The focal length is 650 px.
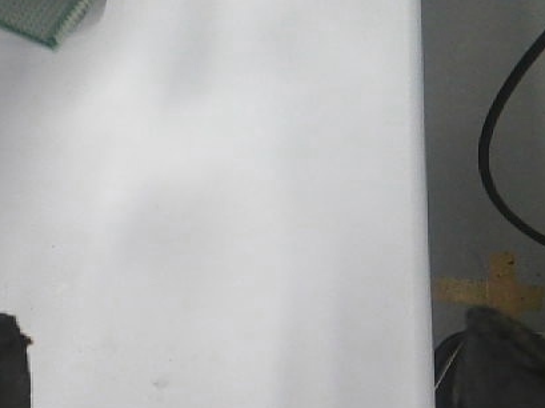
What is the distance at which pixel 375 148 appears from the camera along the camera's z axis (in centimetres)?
32.1

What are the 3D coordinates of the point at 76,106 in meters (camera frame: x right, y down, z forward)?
(-0.103, -0.051, 0.338)

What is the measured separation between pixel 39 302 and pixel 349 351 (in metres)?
0.139

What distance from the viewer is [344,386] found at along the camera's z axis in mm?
269

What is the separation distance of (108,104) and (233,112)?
0.218ft

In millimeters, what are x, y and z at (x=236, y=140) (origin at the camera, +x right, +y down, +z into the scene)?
(-18, -32, 325)

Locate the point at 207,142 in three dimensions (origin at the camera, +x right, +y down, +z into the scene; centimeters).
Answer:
(-3.3, -3.1, 32.5)

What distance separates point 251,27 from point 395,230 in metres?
0.140

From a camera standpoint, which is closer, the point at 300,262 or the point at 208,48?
the point at 300,262

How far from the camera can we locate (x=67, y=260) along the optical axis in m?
0.298

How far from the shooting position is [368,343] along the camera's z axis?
0.277m

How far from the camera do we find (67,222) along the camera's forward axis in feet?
1.006

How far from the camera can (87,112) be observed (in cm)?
33.6

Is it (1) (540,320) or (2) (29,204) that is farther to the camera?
(1) (540,320)

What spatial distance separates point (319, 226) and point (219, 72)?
103mm

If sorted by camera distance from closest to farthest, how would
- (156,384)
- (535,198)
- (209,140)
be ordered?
1. (156,384)
2. (209,140)
3. (535,198)

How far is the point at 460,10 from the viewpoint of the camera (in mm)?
1357

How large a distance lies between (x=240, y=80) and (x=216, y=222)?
0.083 m

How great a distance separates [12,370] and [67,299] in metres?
0.200

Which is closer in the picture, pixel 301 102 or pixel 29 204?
pixel 29 204

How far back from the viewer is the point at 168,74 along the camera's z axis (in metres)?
0.346

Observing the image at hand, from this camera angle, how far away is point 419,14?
36.2cm

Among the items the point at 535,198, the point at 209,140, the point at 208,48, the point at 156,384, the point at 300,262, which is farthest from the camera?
the point at 535,198
